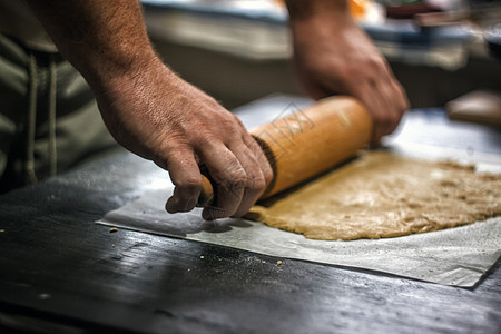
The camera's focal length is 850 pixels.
Question: Give the depth of the wooden rolling pin @ [307, 143] relative to the camera. Report lengths in cm.
Answer: 109.8 cm.

Question: Give me the range from the camera to the spot at pixel [68, 186]. Report lengths in cm.
Answer: 105.8 cm.

Question: Determine the distance from the spot at pixel [68, 186] to the wooden rolling pin @ [307, 143]. Report lengths in cm.
Answer: 30.8 cm.

Question: How much distance lies between the spot at pixel [53, 2] and the spot at pixel [22, 226], point to point in cm?
Answer: 24.1 cm.

Question: What's the distance from my viewpoint to the spot at pixel [22, 226] in cm?
Answer: 91.9 cm.

Question: Can you tell how far the spot at pixel [49, 244] is from the camera in cm?
Answer: 87.9 cm.

Question: For this image, determine the depth of the spot at pixel [53, 2]. Report lengths in cm.
Answer: 86.9 cm.

